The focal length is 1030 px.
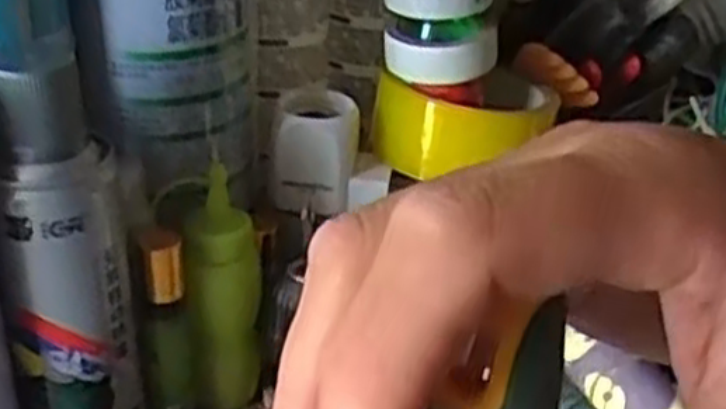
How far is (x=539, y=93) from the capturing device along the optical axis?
0.535 meters

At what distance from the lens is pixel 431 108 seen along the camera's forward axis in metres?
0.481

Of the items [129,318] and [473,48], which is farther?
[473,48]

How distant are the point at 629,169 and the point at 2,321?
31.5cm

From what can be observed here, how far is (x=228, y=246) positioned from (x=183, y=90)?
0.226 ft

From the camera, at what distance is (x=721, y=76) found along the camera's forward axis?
0.615 meters

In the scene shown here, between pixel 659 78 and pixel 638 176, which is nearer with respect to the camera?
pixel 638 176

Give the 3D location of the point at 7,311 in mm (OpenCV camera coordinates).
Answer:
(-136, 41, 404)

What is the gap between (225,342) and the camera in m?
0.469

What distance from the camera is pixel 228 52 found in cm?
46.0

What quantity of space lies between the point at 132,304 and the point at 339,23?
196 millimetres

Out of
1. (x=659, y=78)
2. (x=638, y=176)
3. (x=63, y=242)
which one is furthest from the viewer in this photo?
(x=659, y=78)

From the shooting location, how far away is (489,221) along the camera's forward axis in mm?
140

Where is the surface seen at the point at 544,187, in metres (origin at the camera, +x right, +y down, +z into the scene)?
(0.026, -0.002, 0.149)

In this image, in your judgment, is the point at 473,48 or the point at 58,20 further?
the point at 473,48

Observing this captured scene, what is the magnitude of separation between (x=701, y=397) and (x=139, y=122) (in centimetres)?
32.1

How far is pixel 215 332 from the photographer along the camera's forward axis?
46.4 centimetres

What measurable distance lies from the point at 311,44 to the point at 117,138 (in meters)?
0.113

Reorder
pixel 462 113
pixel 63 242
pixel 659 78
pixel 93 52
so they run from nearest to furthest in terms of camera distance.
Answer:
pixel 63 242, pixel 93 52, pixel 462 113, pixel 659 78

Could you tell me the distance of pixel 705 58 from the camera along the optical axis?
0.601m

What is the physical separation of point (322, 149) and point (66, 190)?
137 millimetres

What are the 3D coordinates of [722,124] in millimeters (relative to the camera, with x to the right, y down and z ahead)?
(219, -49, 616)

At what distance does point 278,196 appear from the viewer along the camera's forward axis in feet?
1.642
